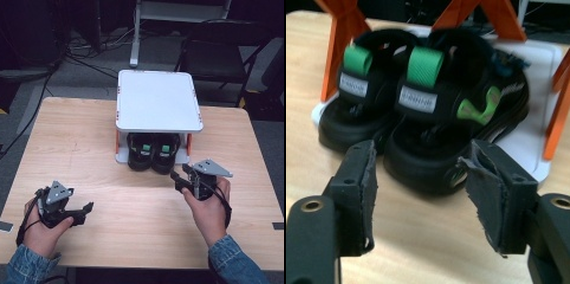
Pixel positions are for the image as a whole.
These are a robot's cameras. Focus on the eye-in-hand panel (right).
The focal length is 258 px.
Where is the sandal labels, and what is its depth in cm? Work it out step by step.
Position in the image: (416, 98)
Edges: (399, 94), (434, 105)
Size in pixels = sqrt((434 - 399)**2 + (105 - 94)**2) = 37 px
True size ~ 2.7 cm
Depth = focal length * true size / size in pixels = 258 * 2.7 / 37 = 18.8 cm
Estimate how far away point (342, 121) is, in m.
0.22
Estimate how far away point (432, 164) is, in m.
0.19
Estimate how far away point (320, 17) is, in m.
0.53
